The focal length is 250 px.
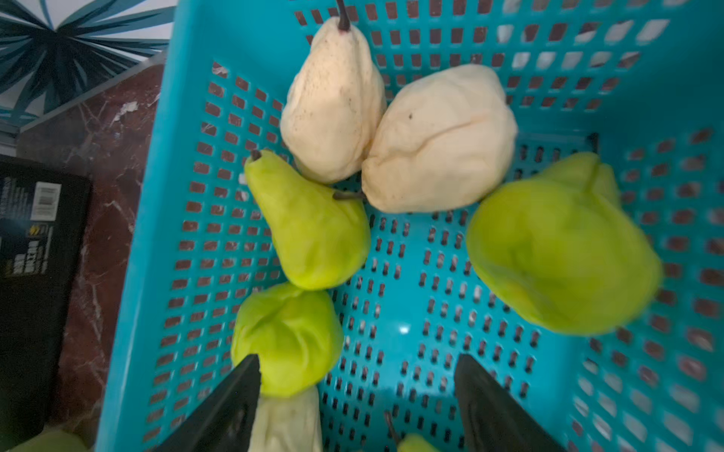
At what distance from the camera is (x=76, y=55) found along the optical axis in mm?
324

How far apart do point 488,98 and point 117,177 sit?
0.411m

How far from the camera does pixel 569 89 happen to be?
0.131m

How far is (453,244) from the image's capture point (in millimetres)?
175

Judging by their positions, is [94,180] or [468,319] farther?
[94,180]

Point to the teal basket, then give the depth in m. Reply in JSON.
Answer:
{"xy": [408, 298], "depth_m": 0.184}

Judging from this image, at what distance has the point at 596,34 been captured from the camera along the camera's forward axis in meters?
0.106

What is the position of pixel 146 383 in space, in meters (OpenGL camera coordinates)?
(-0.119, -0.085, -0.144)

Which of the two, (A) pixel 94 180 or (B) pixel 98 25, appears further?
(A) pixel 94 180

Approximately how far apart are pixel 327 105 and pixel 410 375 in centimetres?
17.4

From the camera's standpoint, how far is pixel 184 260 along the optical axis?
153mm

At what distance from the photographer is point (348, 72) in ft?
0.407

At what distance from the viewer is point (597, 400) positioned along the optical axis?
4.94 inches

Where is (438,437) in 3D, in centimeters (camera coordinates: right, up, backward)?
(5.6, -13.6, -17.2)

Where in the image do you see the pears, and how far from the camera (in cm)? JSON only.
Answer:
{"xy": [309, 231], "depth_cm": 14.5}

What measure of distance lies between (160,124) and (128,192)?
9.76 inches

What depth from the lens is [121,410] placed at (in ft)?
0.449

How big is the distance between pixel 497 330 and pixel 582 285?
7.8cm

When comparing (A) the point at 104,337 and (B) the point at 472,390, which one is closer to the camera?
(B) the point at 472,390
